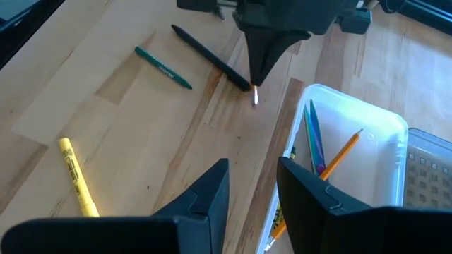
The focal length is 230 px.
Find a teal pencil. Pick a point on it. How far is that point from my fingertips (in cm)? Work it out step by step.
Where the fingertips would meet: at (250, 167), depth ~ 10.9 cm
Teal pencil: at (140, 51), depth ~ 28.9 cm
Forward = object depth - fingertip depth = 28.9 - 10.9 = 18.0 cm
Right of the fingertips ~ -12.1 cm
Down from the fingertips ~ -11.5 cm
Total distance = sqrt(forward**2 + right**2 + down**2) = sqrt(18.0**2 + (-12.1)**2 + (-11.5)**2) = 24.5 cm
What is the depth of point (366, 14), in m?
0.212
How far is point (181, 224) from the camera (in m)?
0.037
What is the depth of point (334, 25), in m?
0.363
